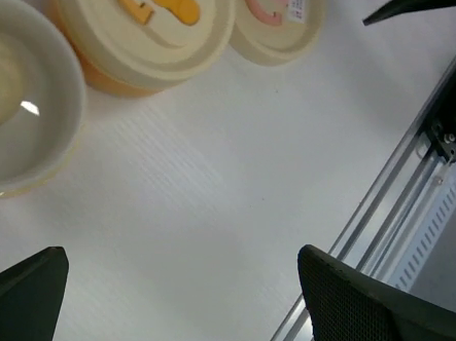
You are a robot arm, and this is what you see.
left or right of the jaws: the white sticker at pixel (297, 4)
right

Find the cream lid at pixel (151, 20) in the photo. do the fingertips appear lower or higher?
lower

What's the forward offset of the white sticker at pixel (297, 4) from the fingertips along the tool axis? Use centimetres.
29.0

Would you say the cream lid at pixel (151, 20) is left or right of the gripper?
left

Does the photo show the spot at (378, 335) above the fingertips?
no

